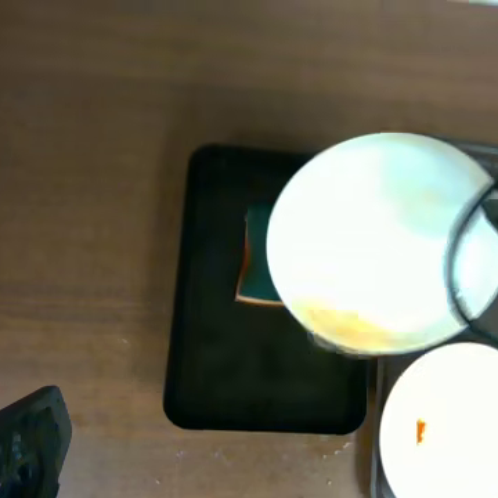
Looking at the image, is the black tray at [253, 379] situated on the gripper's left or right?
left
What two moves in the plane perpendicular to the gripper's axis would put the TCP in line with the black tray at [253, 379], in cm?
left 4.1, down 24.3
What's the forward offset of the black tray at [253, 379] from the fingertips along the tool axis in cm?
27.6
